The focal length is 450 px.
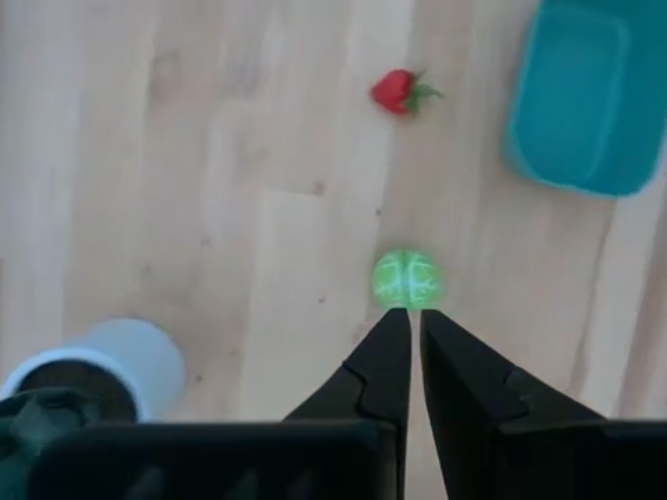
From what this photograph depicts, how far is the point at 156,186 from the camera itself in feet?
1.166

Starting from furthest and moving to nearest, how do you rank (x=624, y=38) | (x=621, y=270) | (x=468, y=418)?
(x=621, y=270)
(x=624, y=38)
(x=468, y=418)

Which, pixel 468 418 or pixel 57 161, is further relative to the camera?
pixel 57 161

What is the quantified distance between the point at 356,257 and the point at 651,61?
263mm

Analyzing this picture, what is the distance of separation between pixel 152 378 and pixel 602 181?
354 millimetres

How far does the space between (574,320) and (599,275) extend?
0.043 meters

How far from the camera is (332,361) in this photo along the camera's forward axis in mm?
369

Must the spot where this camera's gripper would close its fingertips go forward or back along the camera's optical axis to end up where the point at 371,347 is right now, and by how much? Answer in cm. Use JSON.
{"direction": "back", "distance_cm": 2.5}

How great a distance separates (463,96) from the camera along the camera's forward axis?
34.3 centimetres

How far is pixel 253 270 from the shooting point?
36.1 centimetres

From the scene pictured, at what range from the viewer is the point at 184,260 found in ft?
1.185

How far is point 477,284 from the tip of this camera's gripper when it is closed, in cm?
27.0

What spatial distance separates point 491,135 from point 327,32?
0.148 metres

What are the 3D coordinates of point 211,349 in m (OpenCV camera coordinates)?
(-0.096, 0.079, 0.369)

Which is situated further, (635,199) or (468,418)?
(635,199)

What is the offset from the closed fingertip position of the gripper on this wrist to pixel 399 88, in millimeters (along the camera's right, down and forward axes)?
(26, -135, 210)

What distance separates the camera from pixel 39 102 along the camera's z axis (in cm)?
35.0

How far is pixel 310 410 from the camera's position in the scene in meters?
0.062

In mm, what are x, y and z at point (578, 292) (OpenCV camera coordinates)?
(206, 36, 359)

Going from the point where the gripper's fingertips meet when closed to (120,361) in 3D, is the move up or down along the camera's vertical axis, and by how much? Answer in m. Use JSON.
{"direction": "down", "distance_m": 0.052}

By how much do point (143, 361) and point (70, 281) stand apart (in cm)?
10.0

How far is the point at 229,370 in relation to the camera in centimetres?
37.1

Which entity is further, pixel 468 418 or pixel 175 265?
pixel 175 265

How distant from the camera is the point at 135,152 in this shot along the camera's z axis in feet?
1.158

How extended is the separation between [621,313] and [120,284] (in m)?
0.411

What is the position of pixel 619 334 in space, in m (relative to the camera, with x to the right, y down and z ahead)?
(0.245, 0.072, 0.362)

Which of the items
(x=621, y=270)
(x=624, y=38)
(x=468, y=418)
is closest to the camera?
(x=468, y=418)
